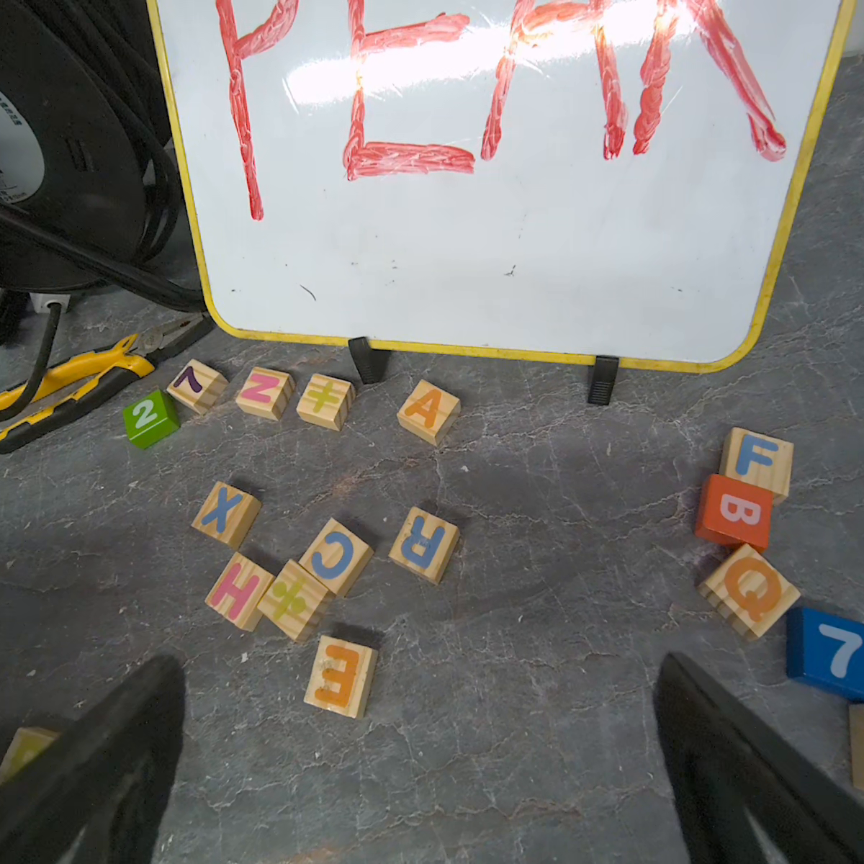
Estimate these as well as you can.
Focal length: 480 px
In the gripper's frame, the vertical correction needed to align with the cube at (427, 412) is 5 cm down.
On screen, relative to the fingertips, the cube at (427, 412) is higher.
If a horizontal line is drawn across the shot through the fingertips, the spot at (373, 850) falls below it.
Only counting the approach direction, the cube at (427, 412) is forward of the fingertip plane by 22 cm.
